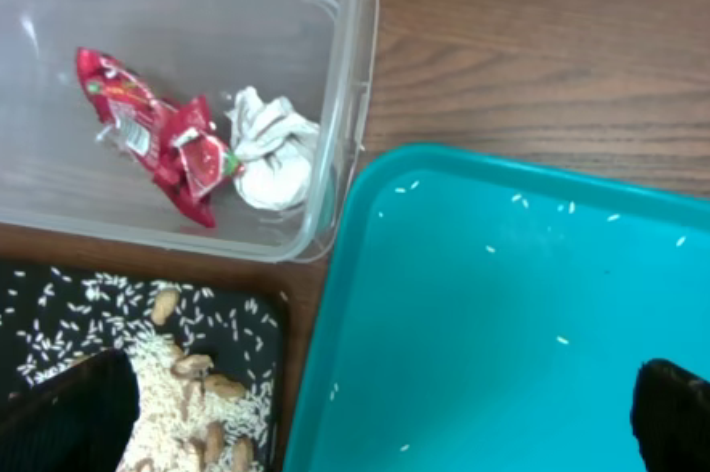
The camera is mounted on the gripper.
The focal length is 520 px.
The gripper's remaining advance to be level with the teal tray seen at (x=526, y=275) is 7.5in.
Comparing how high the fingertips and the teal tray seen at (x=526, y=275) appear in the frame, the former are lower.
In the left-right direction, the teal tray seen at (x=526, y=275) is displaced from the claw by 3.3in to the right.
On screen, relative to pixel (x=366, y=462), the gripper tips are higher.
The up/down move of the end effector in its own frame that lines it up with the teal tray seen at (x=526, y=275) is 4.3in down.
